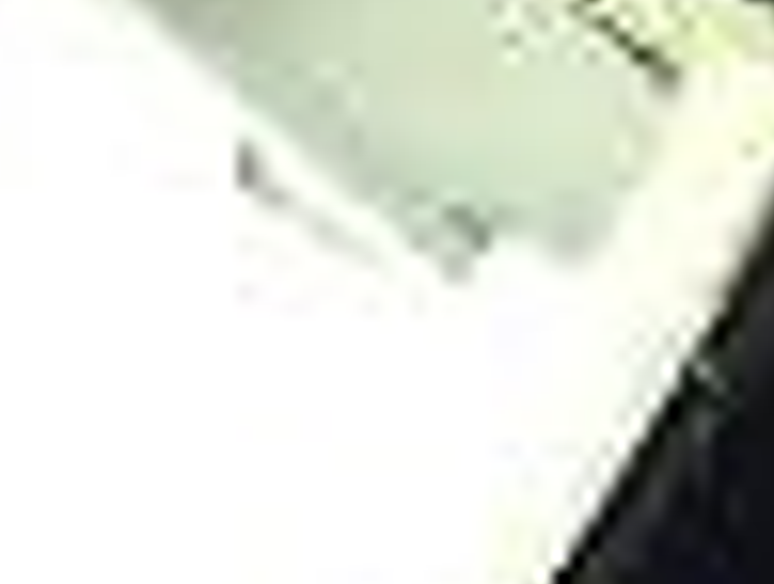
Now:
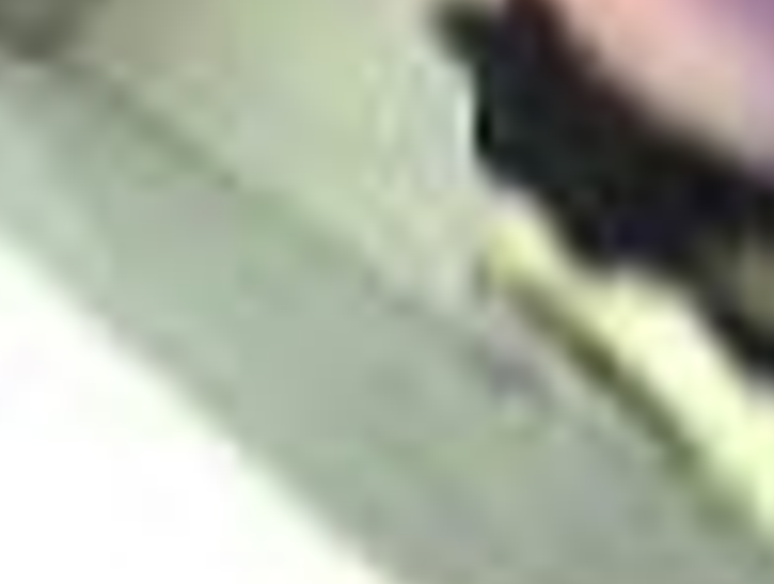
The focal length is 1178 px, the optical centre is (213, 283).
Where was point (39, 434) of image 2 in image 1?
[92, 287]
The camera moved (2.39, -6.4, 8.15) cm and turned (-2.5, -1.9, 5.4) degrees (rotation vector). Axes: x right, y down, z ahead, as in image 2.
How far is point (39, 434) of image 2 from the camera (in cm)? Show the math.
In image 1: (92, 287)
Lens distortion: small
With the camera's turn undone = (92, 287) rotated by (2.5, 1.9, -5.4) degrees = (130, 245)
Shift in y = 245 - 434 = -189 px
Pixels from centre = 245 - 283 = -38 px
Depth = (focal length × move down - pixels from centre × move ahead) / shift = (1178 × (-6.4) - (-38) × 8.15) / (-189) = (-7539.2 - (-309.7)) / (-189) = -7229.5 / (-189) = 38.3 cm
